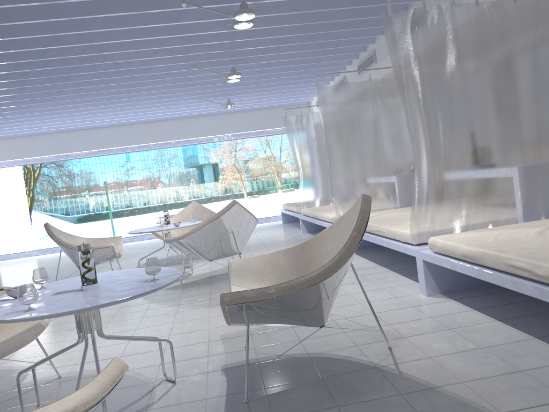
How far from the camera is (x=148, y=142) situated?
990 cm

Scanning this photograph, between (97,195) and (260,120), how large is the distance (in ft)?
14.7

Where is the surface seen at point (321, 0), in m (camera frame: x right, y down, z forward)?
(0.46, -1.99, 4.59)

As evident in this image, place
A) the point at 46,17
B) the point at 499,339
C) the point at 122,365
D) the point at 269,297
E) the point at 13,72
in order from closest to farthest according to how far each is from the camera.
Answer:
the point at 122,365
the point at 269,297
the point at 499,339
the point at 46,17
the point at 13,72

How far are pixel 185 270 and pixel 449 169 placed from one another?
3.29m

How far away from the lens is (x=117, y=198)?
38.0 feet

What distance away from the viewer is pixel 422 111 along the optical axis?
10.0 feet

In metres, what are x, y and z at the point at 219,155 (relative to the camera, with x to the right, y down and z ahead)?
(-1.37, -1.25, 11.86)

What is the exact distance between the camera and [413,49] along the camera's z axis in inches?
120

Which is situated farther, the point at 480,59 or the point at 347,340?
the point at 480,59

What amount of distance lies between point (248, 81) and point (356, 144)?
8.84ft

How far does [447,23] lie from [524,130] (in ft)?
2.84

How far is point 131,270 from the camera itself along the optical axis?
2.31 m

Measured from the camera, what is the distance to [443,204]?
3.16 m

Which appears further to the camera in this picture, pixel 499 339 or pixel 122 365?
pixel 499 339

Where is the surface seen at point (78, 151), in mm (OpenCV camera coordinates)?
(-4014, -1126, 9739)

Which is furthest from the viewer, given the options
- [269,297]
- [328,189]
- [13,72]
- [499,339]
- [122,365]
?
[328,189]

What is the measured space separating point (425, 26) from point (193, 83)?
472 cm

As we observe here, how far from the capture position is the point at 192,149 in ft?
38.6

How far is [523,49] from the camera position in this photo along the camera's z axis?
3.18 metres

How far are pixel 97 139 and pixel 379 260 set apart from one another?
23.9 feet

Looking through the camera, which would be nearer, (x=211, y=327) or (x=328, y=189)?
(x=211, y=327)

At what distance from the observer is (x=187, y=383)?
7.20 ft
